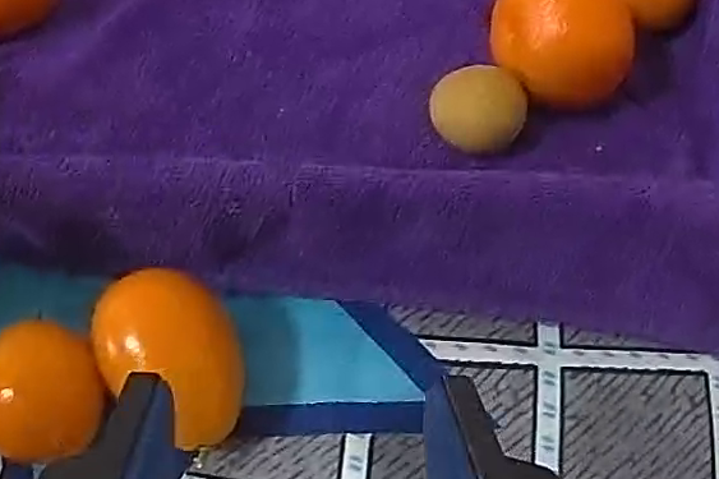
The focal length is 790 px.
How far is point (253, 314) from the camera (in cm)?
19.1
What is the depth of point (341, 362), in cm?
18.1
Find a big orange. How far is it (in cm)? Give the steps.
Pixel: (171, 351)
Edge pixels: (101, 295), (243, 406)
Apparent size = √((243 − 101)² + (406 − 295)²) = 180 px
True size ≈ 3.9 cm
Depth = focal length × true size ÷ apparent size = 790 × 3.9 ÷ 180 = 17.1 cm
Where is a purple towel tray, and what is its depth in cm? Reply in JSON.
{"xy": [233, 211], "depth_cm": 17.4}
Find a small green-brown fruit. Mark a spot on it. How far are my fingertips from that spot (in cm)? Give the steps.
Where the fingertips would meet: at (304, 415), depth ≈ 12.9 cm
Small green-brown fruit: at (482, 109), depth ≈ 19.8 cm
Forward = object depth − fingertip depth = 19.8 − 12.9 = 6.9 cm
Right of the fingertips ≈ 4.6 cm
Down from the fingertips ≈ -6.0 cm
Straight-line distance = √(forward² + right² + down²) = √(6.9² + 4.6² + (-6.0)²) = 10.2 cm
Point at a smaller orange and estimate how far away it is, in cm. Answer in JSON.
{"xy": [37, 390], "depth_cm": 15.8}
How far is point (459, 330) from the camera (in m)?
0.182
